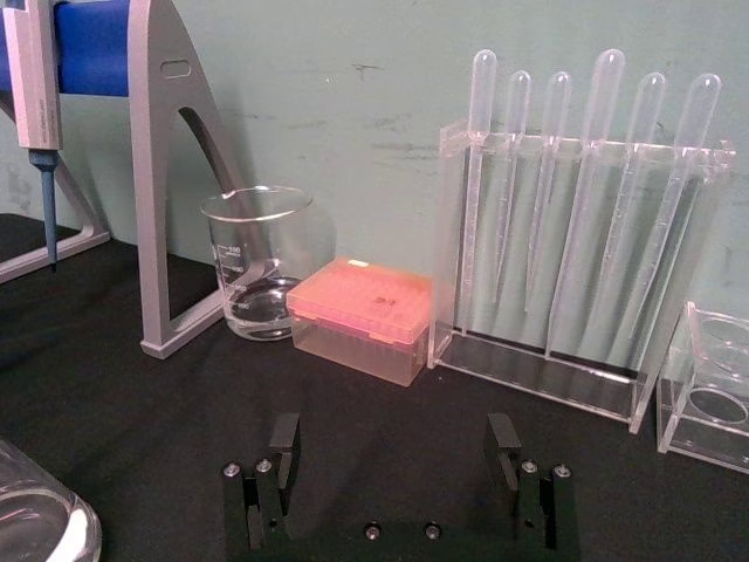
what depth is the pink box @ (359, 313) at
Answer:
About 35 cm.
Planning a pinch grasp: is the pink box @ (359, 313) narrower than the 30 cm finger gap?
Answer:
Yes.
